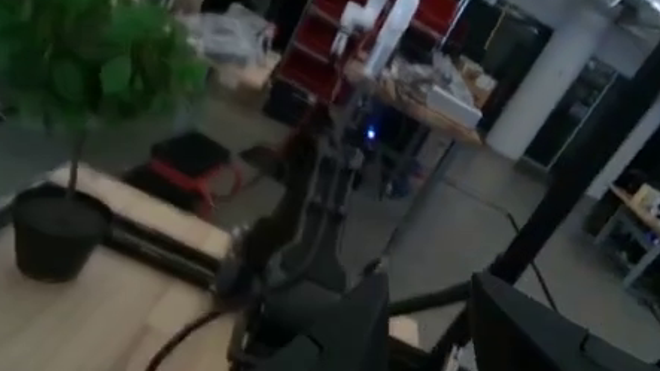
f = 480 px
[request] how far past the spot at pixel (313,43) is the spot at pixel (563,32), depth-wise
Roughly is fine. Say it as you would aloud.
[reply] one hundred thirty-eight centimetres
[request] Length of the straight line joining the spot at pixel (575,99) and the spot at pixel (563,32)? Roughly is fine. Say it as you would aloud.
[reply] eighty-four centimetres
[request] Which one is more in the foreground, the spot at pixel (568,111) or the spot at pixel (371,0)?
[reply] the spot at pixel (371,0)
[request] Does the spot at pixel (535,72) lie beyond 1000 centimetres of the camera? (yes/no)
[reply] no
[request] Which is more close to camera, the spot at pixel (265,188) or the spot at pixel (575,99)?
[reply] the spot at pixel (265,188)
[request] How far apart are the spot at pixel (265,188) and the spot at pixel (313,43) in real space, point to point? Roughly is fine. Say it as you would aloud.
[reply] one hundred thirty-five centimetres
